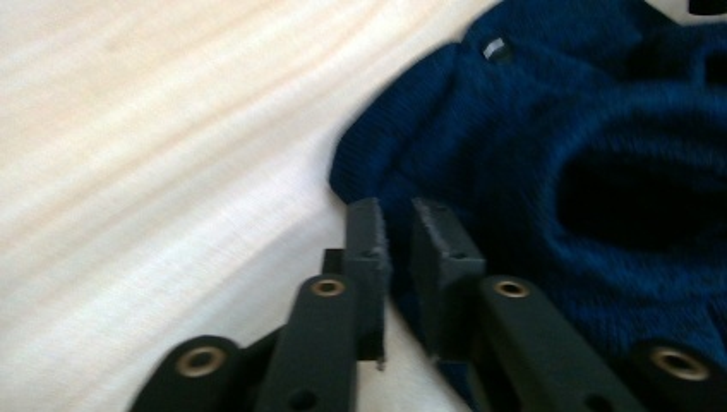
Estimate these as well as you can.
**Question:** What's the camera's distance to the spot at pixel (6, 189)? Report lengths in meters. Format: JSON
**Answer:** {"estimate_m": 0.121}

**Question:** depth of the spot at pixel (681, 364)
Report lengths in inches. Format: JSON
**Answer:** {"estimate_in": 2.3}

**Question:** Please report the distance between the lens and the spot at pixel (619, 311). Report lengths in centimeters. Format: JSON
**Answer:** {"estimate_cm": 8.9}

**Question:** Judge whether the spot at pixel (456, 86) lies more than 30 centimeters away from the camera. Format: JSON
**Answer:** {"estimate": false}

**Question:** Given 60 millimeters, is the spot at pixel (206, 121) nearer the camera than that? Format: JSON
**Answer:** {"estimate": false}

